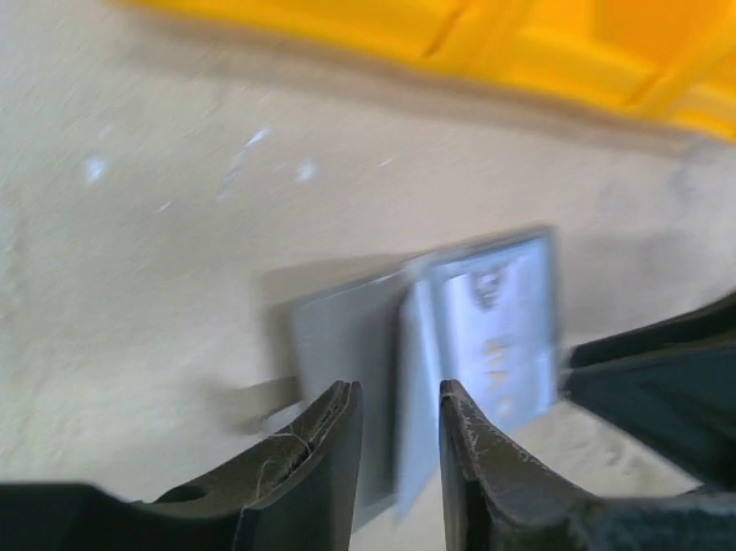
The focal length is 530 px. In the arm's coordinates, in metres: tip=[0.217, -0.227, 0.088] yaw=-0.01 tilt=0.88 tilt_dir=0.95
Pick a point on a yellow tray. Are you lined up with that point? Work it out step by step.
Yellow tray: pixel (701, 65)
Going straight down, the gripper lands at: (289, 339)
Offset right in the image ~ 0.175 m
Offset up in the image ~ 0.121 m
Image right, in the arm's axes = (cos(yaw), sin(yaw)) = (cos(-0.01), sin(-0.01)) = (1.000, -0.010)
Image up, in the arm's axes = (-sin(yaw), cos(yaw)) = (0.010, 1.000)
Move = offset right * image right + offset up * image up = 0.175 * (1.000, -0.010) + 0.121 * (0.010, 1.000) = (0.176, 0.119) m
Goal = tip + move = (0.217, -0.227) + (0.176, 0.119) = (0.393, -0.108) m
Length of the move = sqrt(0.176**2 + 0.119**2) = 0.212 m
Lined up (within 0.02 m)? 0.212 >= 0.02, so no
